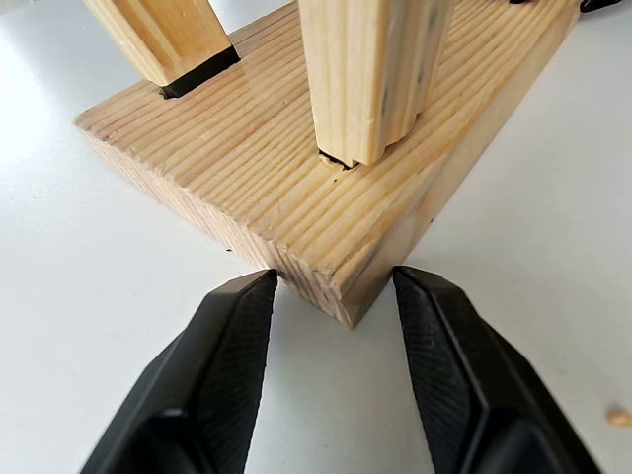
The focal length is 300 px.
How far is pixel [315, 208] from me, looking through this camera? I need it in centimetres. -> Approximately 9.1cm.
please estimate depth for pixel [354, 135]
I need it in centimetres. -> Approximately 8.9cm.
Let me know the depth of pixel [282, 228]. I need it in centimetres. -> Approximately 8.9cm.
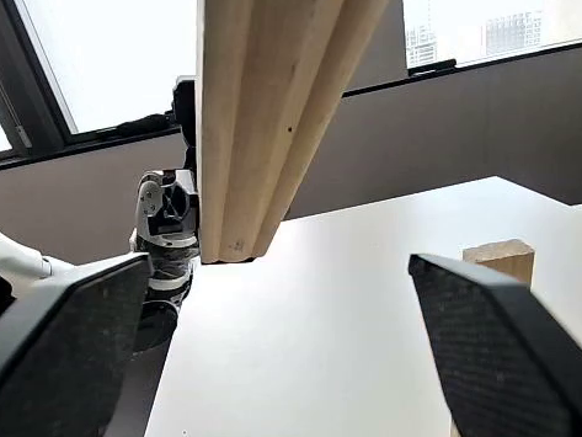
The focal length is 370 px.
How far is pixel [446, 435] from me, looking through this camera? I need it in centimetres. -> Approximately 35.3cm.
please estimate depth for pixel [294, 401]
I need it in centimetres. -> Approximately 42.4cm.
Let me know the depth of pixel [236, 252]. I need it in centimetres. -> Approximately 24.1cm.
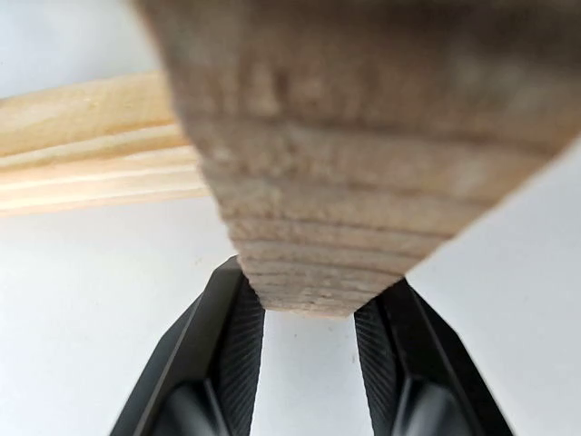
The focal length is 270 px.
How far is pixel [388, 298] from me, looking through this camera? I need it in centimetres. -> Approximately 6.5cm.
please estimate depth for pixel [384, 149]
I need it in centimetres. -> Approximately 3.1cm.
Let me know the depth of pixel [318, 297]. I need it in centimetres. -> Approximately 7.2cm.
